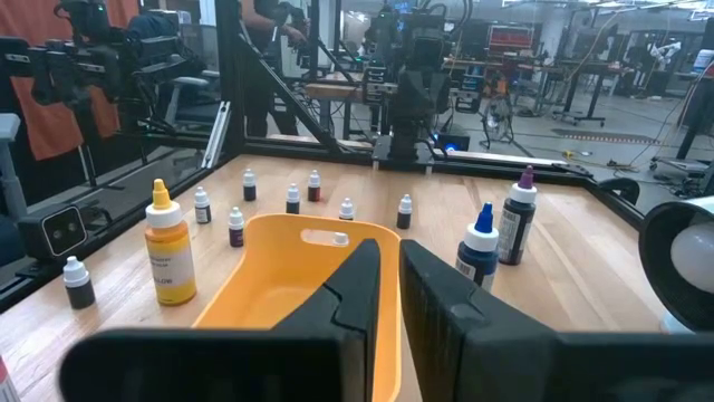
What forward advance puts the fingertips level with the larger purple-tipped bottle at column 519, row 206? 28.8 centimetres
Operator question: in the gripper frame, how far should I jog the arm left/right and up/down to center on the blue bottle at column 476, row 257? 9.2 centimetres right; 9.9 centimetres down
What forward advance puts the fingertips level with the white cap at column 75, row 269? 17.9 centimetres
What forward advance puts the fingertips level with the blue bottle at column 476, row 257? 17.7 centimetres
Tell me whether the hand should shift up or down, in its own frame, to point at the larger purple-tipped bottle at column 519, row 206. down
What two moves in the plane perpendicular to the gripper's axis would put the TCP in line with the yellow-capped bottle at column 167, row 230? 17.2 centimetres left; 7.8 centimetres down
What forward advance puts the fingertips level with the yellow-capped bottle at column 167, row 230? 18.6 centimetres
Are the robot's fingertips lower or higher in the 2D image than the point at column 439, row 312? higher
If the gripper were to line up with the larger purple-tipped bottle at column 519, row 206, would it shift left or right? right
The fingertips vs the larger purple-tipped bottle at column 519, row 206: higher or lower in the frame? lower
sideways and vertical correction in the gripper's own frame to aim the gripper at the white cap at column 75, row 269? 25.7 centimetres left; 11.3 centimetres down
